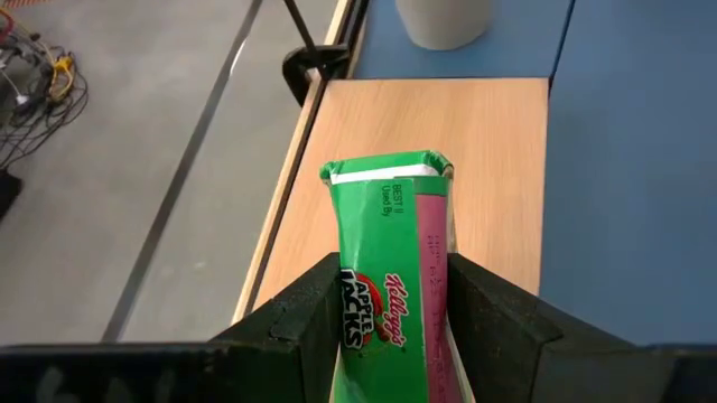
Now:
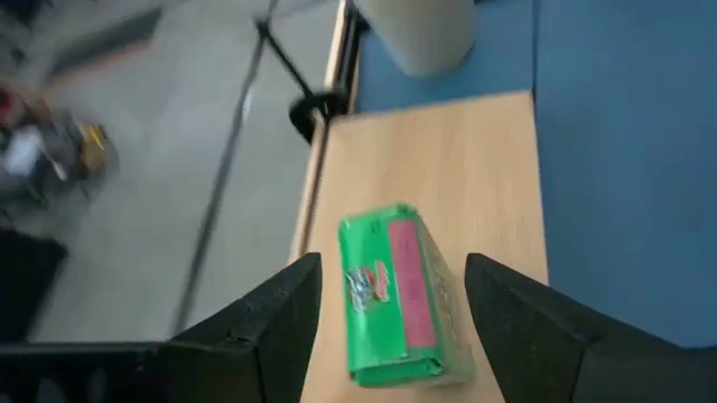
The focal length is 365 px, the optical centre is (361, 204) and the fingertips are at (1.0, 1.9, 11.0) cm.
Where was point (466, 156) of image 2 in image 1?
[469, 138]
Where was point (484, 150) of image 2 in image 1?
[490, 135]
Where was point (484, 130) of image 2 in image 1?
[493, 114]
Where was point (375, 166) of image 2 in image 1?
[370, 136]
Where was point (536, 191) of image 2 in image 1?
[538, 184]
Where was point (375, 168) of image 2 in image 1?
[369, 138]
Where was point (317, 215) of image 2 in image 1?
[298, 179]
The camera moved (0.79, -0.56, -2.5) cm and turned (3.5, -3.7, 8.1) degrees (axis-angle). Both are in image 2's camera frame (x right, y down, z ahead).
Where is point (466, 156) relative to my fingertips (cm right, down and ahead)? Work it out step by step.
Match in image 1: (469, 138)
Lens distortion: small
Corrected for the turn = (469, 138) rotated by (-3.5, 3.7, -8.1) degrees = (485, 143)
Shift in x = 485 - 466 = 19 px
Pixels from centre = 485 - 361 = 124 px
Depth = (focal length * move right - pixels from centre * move ahead) / shift = (365 * 0.79 - 124 * (-2.5)) / 19 = (288.35 - (-310)) / 19 = 598.35 / 19 = 31.5 cm
Right of the camera = (x - centre x) * depth / focal length = (466 - 361) * 31.5 / 365 = 9.1 cm
Down from the camera = (y - centre y) * depth / focal length = (156 - 204) * 31.5 / 365 = -4.1 cm
From the fingertips = (right, down, depth) - fingertips = (9.1, -4.1, 31.5) - (1.0, 1.9, 11.0) = (8.1, -6.0, 20.5) cm
Is that point where the fingertips would close? no
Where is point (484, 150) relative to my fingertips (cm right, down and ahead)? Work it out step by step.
Match in image 1: (490, 135)
Lens distortion: small
Corrected for the turn = (490, 135) rotated by (-3.5, 3.7, -8.1) degrees = (506, 137)
Shift in x = 506 - 484 = 22 px
Pixels from centre = 506 - 361 = 145 px
Depth = (focal length * move right - pixels from centre * move ahead) / shift = (365 * 0.79 - 145 * (-2.5)) / 22 = (288.35 - (-362.5)) / 22 = 650.85 / 22 = 29.6 cm
Right of the camera = (x - centre x) * depth / focal length = (484 - 361) * 29.6 / 365 = 10.0 cm
Down from the camera = (y - centre y) * depth / focal length = (150 - 204) * 29.6 / 365 = -4.4 cm
From the fingertips = (right, down, depth) - fingertips = (10.0, -4.4, 29.6) - (1.0, 1.9, 11.0) = (9.0, -6.3, 18.6) cm
Is that point where the fingertips would close? no
